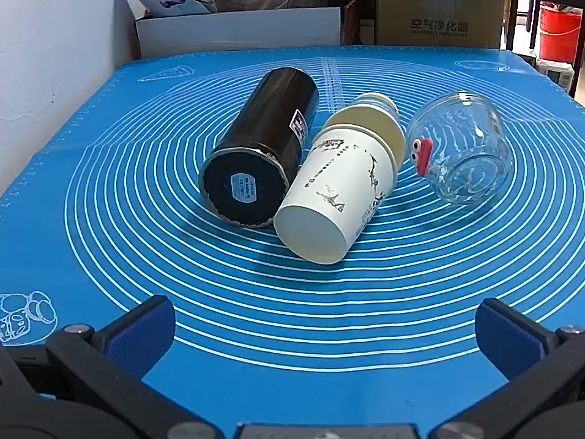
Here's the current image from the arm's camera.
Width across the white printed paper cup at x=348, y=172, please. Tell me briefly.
5.6 centimeters or so.
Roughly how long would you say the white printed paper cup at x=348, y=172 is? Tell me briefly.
9.8 centimeters.
